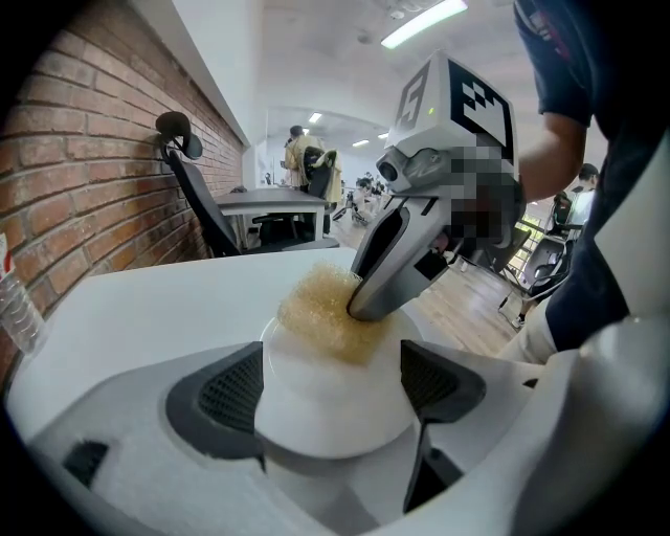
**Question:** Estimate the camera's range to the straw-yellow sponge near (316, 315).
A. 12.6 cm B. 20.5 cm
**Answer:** A

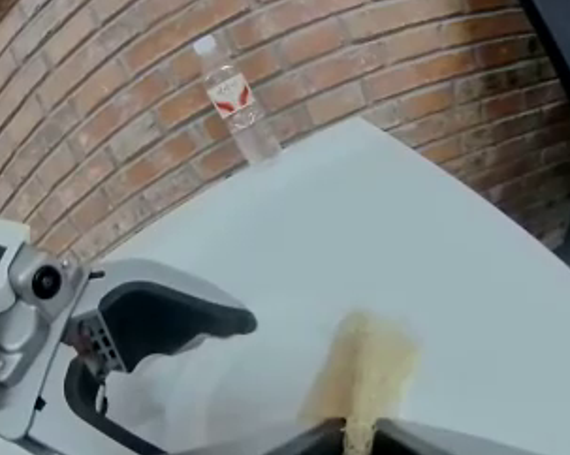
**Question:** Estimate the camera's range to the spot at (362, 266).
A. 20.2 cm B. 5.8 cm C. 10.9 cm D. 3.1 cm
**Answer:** A

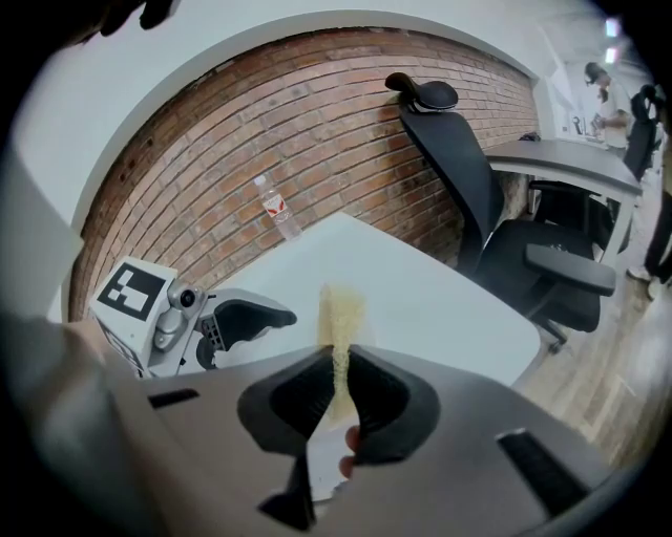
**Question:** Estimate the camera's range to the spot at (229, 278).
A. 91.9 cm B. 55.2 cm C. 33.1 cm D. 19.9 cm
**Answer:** B

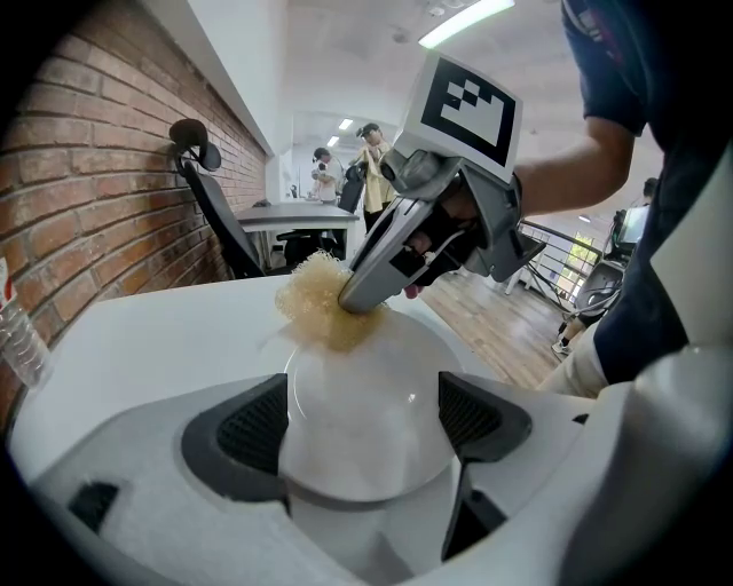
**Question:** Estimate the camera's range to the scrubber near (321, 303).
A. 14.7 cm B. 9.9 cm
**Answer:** A

